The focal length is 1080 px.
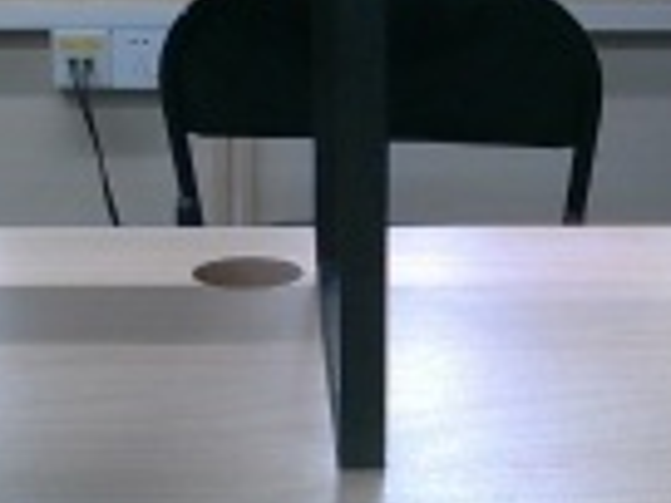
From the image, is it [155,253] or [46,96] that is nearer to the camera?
[155,253]

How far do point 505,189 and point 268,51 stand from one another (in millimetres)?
572

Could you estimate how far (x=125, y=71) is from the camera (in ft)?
4.930

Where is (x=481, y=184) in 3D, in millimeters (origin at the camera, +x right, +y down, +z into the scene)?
(199, -90, 1499)

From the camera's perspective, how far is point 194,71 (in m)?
1.043

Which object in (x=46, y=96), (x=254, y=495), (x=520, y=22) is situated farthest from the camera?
(x=46, y=96)

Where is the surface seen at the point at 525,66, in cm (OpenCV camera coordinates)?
(17.6, -17.1, 101.7)

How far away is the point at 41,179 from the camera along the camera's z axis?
1528 millimetres

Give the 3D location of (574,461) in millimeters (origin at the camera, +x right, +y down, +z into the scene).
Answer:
(73, 64, 330)

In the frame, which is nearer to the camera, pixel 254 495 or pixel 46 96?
pixel 254 495

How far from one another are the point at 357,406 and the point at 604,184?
1321mm

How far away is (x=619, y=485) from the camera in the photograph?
1.037 feet

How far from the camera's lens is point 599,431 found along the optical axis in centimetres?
35.1

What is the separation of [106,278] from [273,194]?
988 millimetres

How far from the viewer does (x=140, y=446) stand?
334mm

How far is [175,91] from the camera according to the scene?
1.059m

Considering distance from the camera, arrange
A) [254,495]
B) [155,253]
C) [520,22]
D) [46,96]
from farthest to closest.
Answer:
[46,96], [520,22], [155,253], [254,495]

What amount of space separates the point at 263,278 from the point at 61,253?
0.111m

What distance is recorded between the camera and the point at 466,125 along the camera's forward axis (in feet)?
3.471

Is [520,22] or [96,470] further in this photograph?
[520,22]

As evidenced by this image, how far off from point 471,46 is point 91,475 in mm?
767

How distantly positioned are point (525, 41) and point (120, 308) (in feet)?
2.096

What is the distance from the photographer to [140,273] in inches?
20.12
